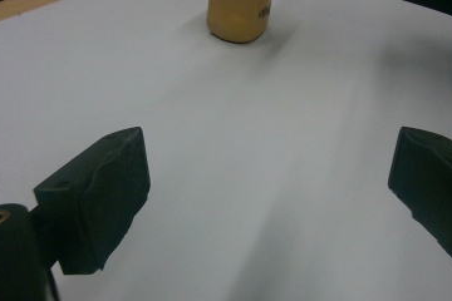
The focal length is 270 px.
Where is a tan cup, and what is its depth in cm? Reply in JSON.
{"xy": [237, 16], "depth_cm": 29.7}
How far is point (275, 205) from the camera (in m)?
0.185
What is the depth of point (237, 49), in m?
0.316
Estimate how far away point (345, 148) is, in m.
0.227
